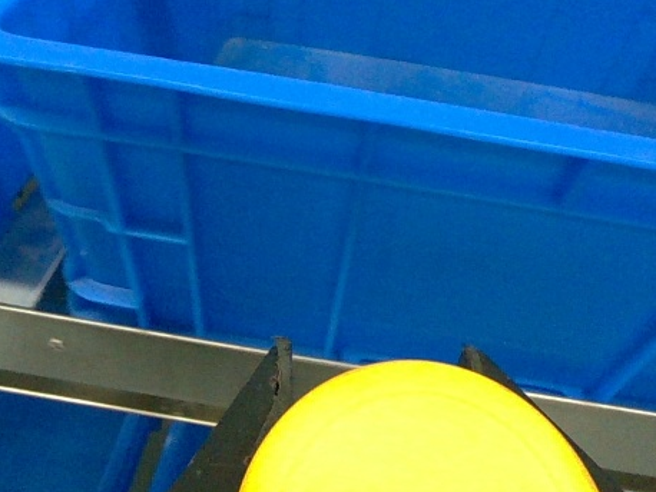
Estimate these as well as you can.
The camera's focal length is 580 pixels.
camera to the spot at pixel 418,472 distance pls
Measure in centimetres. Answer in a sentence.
From the viewpoint of this photo, the spot at pixel 418,472 is 6.4 centimetres away.
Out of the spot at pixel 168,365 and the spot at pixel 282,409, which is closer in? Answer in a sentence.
Of the spot at pixel 282,409 and the spot at pixel 168,365, the one nearer the lens is the spot at pixel 282,409.
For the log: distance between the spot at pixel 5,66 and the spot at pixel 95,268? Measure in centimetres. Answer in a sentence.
Taking depth into account, the spot at pixel 5,66 and the spot at pixel 95,268 are 11.1 centimetres apart.
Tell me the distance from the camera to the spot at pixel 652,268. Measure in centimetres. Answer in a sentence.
The scene depth at the spot at pixel 652,268 is 21.3 centimetres.
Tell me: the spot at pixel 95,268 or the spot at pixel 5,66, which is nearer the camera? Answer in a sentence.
Measured from the camera, the closer of the spot at pixel 95,268 and the spot at pixel 5,66 is the spot at pixel 5,66.
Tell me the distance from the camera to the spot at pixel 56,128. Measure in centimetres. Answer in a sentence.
The picture puts the spot at pixel 56,128 at a depth of 19.6 centimetres.
